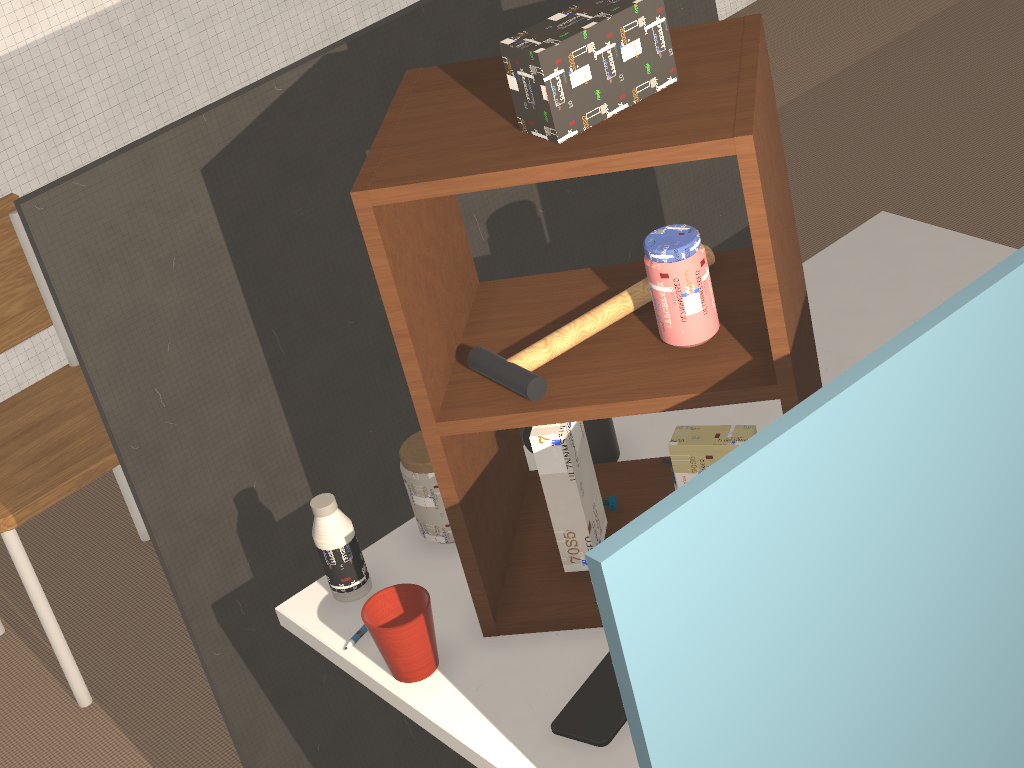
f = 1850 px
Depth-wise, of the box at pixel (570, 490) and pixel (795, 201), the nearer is the box at pixel (570, 490).
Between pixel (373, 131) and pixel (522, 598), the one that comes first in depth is pixel (522, 598).
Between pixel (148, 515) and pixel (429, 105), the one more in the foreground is pixel (429, 105).
